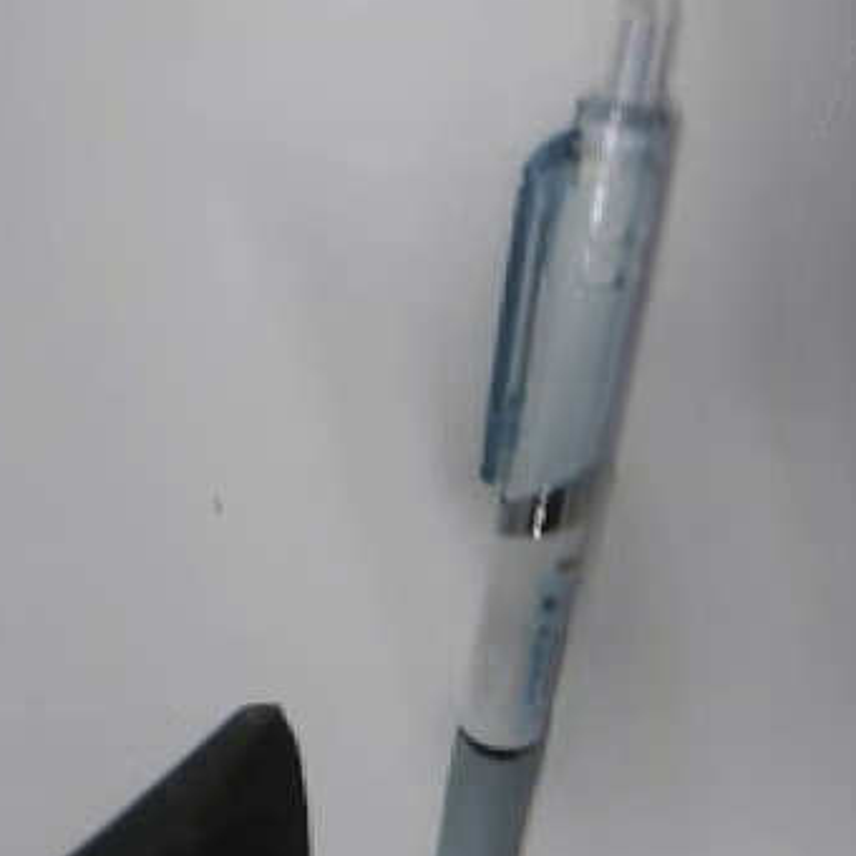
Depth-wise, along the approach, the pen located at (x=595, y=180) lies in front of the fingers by 4.9 cm.
